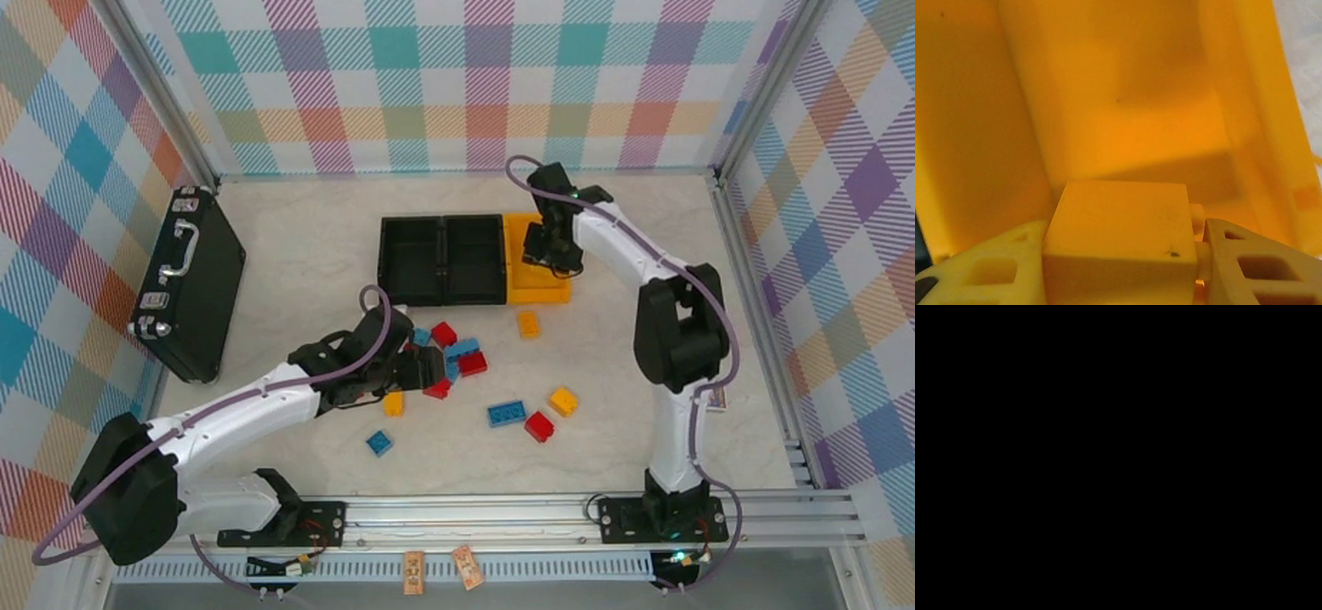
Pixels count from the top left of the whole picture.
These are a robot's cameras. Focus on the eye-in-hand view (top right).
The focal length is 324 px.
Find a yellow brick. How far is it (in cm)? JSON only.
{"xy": [1117, 221], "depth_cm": 7.8}
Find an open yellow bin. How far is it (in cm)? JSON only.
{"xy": [946, 86], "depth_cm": 11.2}
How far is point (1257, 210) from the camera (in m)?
0.148
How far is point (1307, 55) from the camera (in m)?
0.150
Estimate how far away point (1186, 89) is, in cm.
15.7
